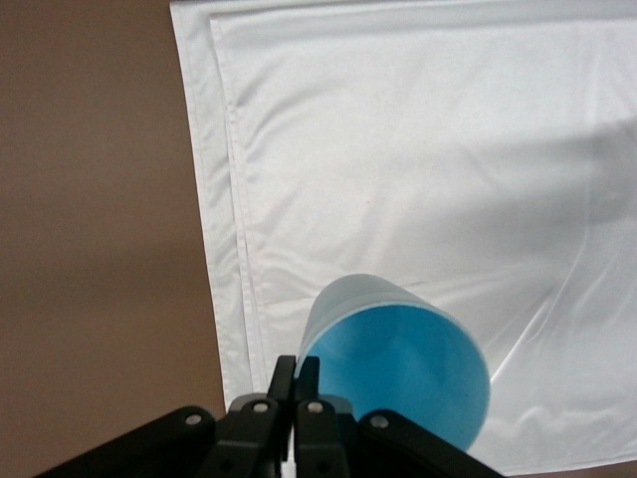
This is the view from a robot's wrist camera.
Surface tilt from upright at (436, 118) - 90 deg
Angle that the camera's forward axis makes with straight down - 14 deg
